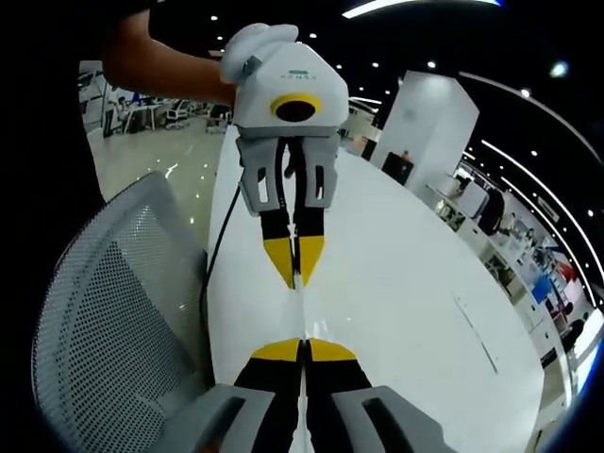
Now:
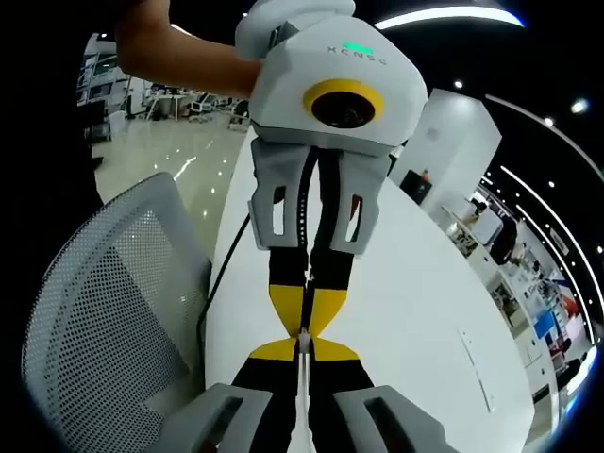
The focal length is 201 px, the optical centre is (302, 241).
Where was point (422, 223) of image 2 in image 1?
[406, 201]
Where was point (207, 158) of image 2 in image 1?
[188, 163]
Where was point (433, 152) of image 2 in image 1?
[412, 133]
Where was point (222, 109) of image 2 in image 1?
[198, 114]
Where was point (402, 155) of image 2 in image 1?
[381, 139]
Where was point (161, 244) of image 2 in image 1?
[159, 238]
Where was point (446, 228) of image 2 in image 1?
[434, 206]
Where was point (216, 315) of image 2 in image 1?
[217, 299]
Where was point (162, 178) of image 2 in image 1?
[155, 176]
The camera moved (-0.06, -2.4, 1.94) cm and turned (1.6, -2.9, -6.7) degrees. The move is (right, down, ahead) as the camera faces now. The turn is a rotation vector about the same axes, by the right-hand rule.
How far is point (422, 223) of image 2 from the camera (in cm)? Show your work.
In image 1: (406, 201)
Lens distortion: too large to triangulate
Depth by eye: about 95.8 cm
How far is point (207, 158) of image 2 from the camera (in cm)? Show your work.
In image 1: (188, 163)
Lens distortion: too large to triangulate
Depth by eye: about 268.3 cm
